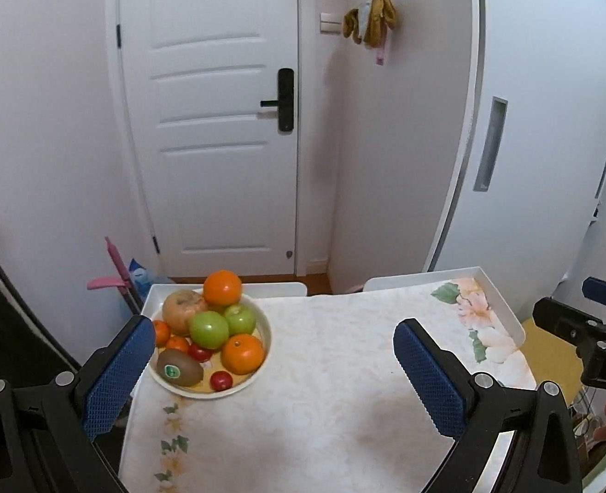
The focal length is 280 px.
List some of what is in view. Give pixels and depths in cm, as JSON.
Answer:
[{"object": "top orange", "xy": [222, 287], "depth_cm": 40.5}, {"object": "bowl", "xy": [264, 324], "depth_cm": 41.6}, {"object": "kiwi", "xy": [179, 367], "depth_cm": 31.4}, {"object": "white door", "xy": [213, 139], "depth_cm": 110.8}]

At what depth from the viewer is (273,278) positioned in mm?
1589

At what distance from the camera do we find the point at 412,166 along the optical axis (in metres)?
0.62

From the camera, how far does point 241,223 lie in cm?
137.7

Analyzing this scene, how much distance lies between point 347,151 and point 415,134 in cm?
54.2

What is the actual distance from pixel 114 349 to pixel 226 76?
115.9 centimetres

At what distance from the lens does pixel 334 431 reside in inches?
11.91

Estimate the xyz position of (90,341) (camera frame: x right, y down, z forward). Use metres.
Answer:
(-0.756, 0.354, 0.772)

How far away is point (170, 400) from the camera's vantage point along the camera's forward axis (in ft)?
1.02

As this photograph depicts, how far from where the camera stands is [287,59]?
0.95 metres

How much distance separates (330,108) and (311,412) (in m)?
1.11

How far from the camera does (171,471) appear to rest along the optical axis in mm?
233

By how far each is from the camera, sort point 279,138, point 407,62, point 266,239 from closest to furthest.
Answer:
point 407,62 < point 279,138 < point 266,239

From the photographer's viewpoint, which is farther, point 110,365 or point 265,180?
point 265,180

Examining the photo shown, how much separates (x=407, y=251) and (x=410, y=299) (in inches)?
8.60

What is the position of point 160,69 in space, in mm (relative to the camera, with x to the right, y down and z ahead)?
(-563, -718, 881)

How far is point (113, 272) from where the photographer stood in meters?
1.01

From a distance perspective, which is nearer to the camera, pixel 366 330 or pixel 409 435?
pixel 409 435
